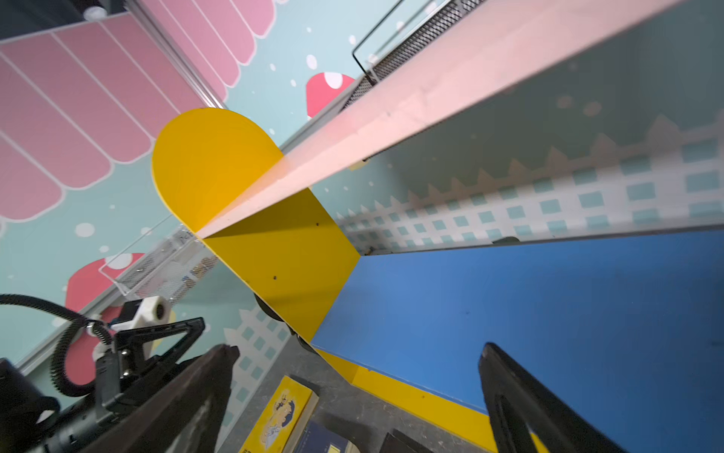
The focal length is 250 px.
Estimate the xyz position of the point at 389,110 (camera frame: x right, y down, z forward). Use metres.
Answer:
(0.013, -0.040, 0.099)

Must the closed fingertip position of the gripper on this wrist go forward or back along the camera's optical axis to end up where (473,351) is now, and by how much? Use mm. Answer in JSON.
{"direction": "forward", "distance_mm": 188}

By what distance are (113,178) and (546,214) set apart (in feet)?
3.29

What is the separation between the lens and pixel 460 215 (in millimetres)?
631

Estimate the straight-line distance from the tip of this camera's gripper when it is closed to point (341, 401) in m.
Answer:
0.51

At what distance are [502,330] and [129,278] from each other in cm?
75.9

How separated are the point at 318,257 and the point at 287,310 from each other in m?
0.11

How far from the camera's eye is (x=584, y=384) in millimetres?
211

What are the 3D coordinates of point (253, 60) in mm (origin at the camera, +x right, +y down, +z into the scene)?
(-261, -383, 648)

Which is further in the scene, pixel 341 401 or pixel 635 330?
pixel 341 401

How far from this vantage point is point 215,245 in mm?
379

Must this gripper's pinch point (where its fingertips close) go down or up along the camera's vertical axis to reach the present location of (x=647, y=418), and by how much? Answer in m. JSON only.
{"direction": "down", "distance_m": 0.081}

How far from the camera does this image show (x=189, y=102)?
769mm

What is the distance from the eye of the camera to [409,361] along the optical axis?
1.054 feet

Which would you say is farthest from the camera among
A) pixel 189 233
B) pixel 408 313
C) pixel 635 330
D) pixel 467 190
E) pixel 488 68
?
pixel 189 233

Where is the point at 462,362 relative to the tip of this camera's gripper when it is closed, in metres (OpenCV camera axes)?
(0.118, 0.097, 0.187)

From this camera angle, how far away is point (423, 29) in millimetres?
402

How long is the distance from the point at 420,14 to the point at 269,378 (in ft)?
2.81

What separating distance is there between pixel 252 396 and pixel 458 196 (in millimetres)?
729

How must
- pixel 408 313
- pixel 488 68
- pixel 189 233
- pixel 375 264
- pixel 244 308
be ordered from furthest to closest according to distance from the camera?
pixel 244 308 → pixel 189 233 → pixel 375 264 → pixel 408 313 → pixel 488 68

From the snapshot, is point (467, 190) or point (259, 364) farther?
point (259, 364)

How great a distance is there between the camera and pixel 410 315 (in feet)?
1.23

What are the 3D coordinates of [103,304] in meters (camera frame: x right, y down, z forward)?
(-0.566, 0.176, 0.566)

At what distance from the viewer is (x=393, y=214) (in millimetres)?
747

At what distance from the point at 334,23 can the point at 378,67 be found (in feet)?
0.45

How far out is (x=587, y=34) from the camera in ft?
0.20
